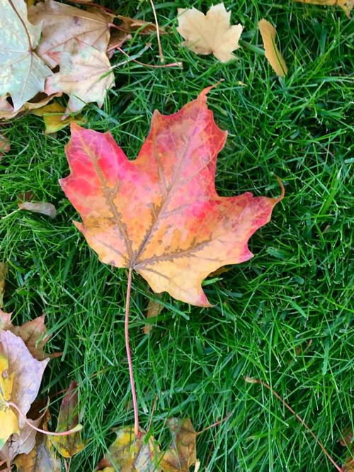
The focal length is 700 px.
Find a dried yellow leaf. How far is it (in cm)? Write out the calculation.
Pixel: (272, 48)
Opposite edges: (263, 20), (282, 76)
Size in pixels = sqrt((282 - 263)^2 + (76 - 20)^2) = 59 px
True size: about 3.4 cm
Distance from the camera = focal length * true size / size in pixels = 700 * 3.4 / 59 = 40.3 cm
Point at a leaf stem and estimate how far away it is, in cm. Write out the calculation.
Pixel: (128, 354)
Opposite edges: (129, 267), (136, 437)
Size in pixels = sqrt((136 - 129)^2 + (437 - 267)^2) = 170 px
True size: about 9.2 cm
Distance from the camera = focal length * true size / size in pixels = 700 * 9.2 / 170 = 37.9 cm
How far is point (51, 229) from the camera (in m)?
0.41
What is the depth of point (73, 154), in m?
0.36
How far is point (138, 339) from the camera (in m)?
0.41
